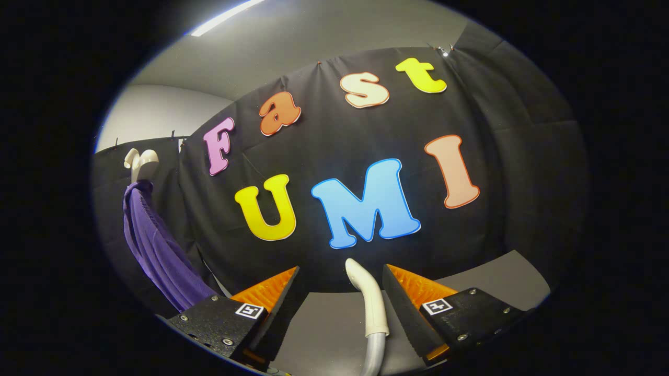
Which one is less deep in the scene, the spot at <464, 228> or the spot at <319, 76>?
the spot at <464, 228>

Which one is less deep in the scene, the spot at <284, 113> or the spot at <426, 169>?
the spot at <426, 169>

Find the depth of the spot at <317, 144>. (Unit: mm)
Approximately 642 mm.

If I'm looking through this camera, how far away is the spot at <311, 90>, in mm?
It's about 634 mm away.

